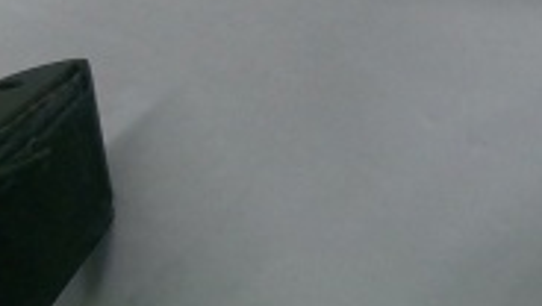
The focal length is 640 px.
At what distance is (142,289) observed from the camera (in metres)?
0.098

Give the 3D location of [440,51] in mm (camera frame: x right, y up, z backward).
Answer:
(28, 17, -103)

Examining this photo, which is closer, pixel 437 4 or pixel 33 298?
pixel 33 298

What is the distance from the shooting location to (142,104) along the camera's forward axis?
10.7 cm

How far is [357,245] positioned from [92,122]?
0.132 feet

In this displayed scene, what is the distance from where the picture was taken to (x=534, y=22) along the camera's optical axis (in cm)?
10.2

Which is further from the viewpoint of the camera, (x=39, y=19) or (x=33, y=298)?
(x=39, y=19)

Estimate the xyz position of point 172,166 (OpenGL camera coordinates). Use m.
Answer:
(-0.015, -0.002, -0.103)

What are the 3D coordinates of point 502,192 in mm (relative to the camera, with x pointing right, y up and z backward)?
(35, -6, -94)

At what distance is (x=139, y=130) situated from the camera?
105mm

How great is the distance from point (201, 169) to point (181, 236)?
0.035ft

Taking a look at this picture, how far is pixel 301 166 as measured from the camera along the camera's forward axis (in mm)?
100

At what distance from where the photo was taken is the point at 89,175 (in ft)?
0.281

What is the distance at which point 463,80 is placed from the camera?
0.330 ft

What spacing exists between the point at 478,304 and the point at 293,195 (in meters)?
0.031

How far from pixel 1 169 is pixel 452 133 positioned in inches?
2.44

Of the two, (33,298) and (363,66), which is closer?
(33,298)

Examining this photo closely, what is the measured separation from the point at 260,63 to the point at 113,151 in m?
0.027

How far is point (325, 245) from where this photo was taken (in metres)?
0.096

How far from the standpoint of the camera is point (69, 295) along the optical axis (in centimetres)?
9.9
